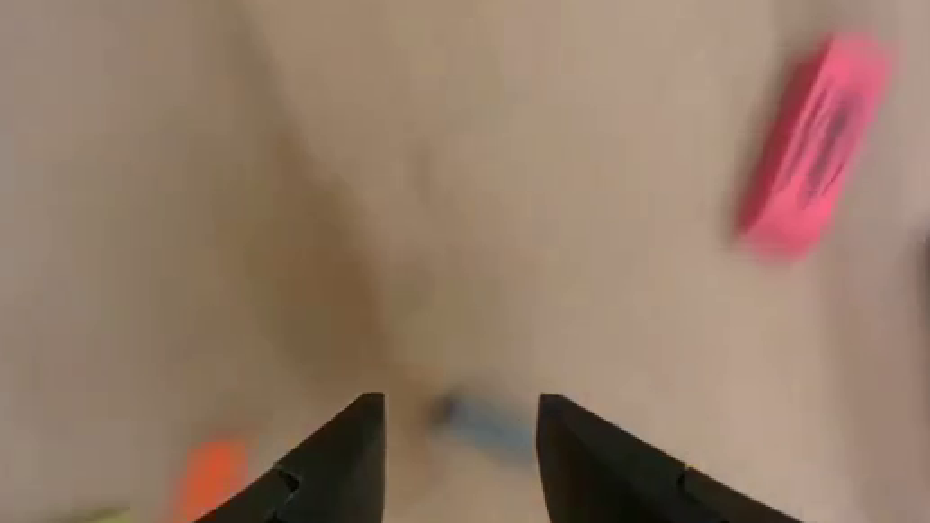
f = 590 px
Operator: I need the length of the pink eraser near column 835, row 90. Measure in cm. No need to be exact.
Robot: 6 centimeters or so.
